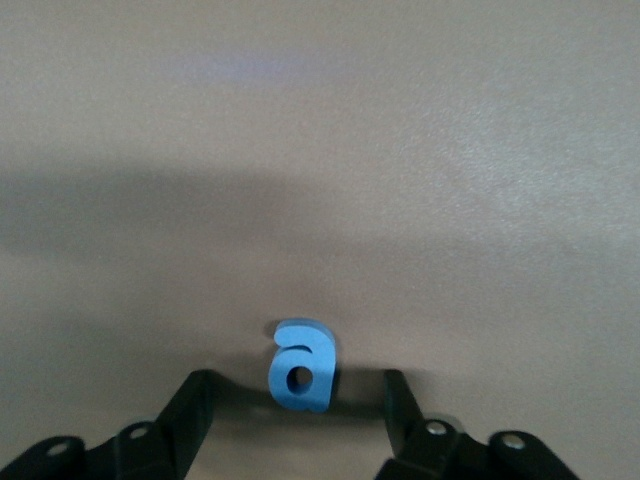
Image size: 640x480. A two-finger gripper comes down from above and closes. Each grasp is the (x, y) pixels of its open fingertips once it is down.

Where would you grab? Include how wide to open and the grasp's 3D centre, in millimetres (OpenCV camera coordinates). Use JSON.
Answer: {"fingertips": [[245, 356], [360, 364]], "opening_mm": 45, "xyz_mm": [-7, 46, 150]}

